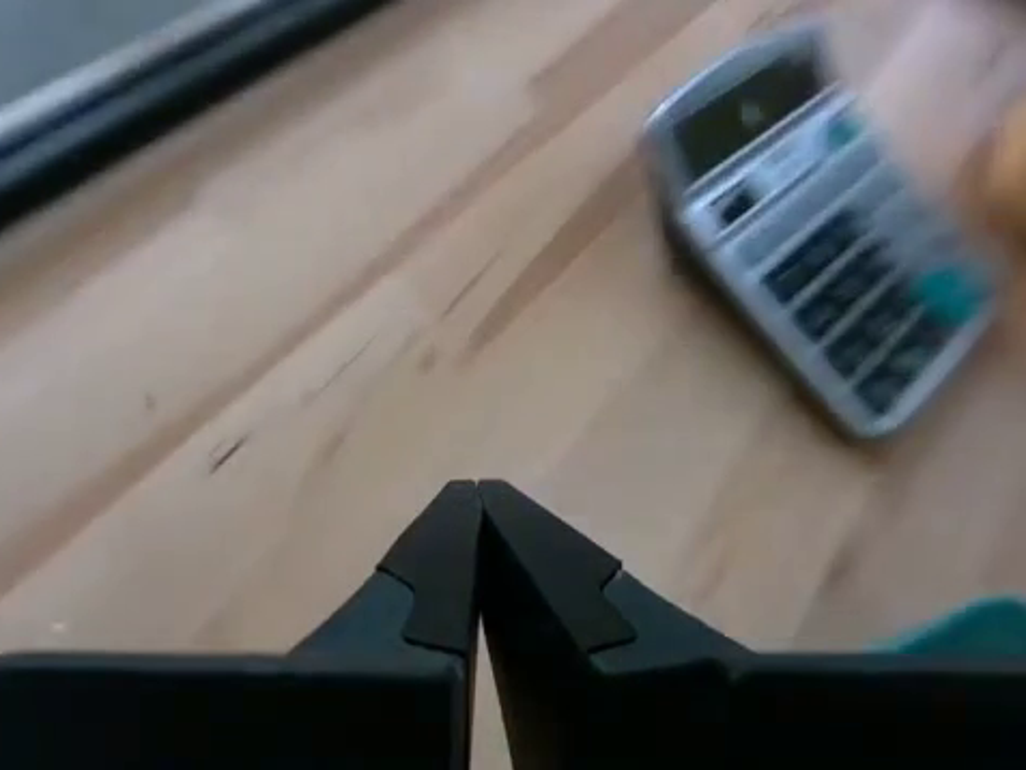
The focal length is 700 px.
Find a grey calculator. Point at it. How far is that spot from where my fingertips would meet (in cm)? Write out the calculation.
Where the fingertips would meet: at (485, 515), depth: about 11.0 cm
Grey calculator: at (842, 265), depth: about 26.6 cm
Forward = object depth - fingertip depth = 26.6 - 11.0 = 15.6 cm
Right of the fingertips: about 15.2 cm
Down from the fingertips: about -6.9 cm
Straight-line distance = sqrt(forward^2 + right^2 + down^2) = sqrt(15.6^2 + 15.2^2 + (-6.9)^2) = 22.8 cm
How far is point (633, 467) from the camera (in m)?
0.24
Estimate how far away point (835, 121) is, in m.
0.29
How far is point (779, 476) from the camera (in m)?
0.24
